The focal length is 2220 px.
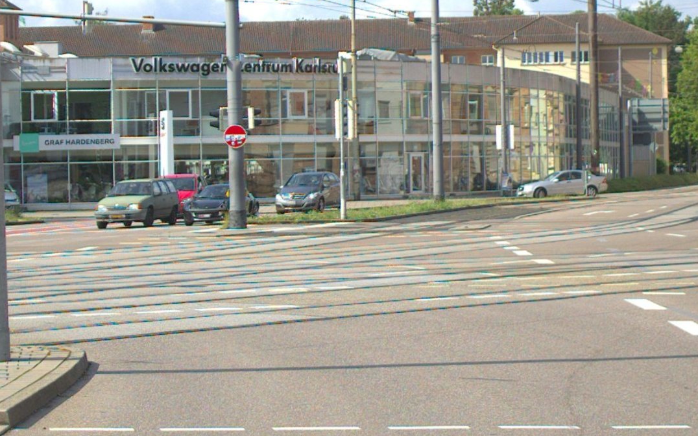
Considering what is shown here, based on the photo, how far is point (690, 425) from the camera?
1421cm

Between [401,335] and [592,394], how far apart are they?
512cm

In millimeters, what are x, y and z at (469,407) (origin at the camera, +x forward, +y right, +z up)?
(15181, 822, -1281)

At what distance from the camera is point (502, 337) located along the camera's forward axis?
2126 cm

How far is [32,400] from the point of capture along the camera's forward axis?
14081 millimetres

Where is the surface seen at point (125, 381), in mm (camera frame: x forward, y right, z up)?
(16690, -1682, -1220)

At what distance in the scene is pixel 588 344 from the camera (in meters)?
20.3

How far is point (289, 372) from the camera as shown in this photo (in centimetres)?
1767

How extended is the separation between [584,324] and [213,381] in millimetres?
6481

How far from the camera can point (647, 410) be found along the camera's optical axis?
15.2 meters

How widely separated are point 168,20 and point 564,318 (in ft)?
121

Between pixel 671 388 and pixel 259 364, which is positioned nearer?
pixel 671 388

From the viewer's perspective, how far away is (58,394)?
14.7 m

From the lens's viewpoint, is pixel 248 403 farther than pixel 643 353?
No

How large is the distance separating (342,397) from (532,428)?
2.28m

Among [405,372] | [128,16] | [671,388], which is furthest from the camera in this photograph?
[128,16]

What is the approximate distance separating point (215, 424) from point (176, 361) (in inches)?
175

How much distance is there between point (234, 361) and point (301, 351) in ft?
3.57

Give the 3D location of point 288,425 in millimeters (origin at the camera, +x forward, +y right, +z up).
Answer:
(14119, -382, -1307)

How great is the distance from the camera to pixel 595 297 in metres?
26.2

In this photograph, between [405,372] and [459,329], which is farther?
[459,329]

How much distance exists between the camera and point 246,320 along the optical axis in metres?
22.9

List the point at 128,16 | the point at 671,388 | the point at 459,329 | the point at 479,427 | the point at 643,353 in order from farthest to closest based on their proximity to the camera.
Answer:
the point at 128,16, the point at 459,329, the point at 643,353, the point at 671,388, the point at 479,427
